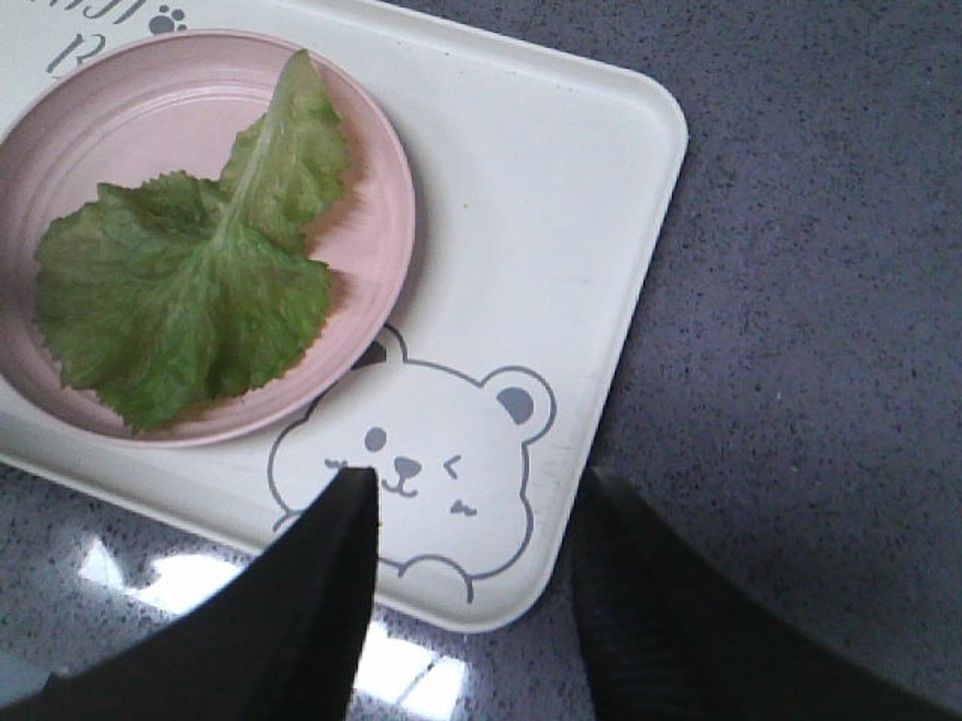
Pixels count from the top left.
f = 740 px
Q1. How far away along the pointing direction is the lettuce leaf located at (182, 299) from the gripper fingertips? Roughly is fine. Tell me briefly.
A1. About 20 centimetres, forward only.

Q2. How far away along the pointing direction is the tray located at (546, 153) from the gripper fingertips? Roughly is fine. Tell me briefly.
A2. About 26 centimetres, forward only.

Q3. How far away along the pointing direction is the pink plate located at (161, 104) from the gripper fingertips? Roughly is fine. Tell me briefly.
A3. About 28 centimetres, forward only.

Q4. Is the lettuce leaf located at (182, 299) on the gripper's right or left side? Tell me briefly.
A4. It's left for the lettuce leaf located at (182, 299).

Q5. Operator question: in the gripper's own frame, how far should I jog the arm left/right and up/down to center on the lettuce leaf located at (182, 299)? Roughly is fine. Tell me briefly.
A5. It's 12 centimetres to the left and 3 centimetres down.

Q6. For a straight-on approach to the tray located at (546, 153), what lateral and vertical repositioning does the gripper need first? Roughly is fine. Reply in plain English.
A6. 3 centimetres to the right and 3 centimetres up, then it's aligned.

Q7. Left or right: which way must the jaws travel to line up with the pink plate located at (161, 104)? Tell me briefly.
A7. Left, I think.

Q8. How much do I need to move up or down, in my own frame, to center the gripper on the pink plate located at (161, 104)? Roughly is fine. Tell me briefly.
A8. 5 centimetres up in the wrist view.

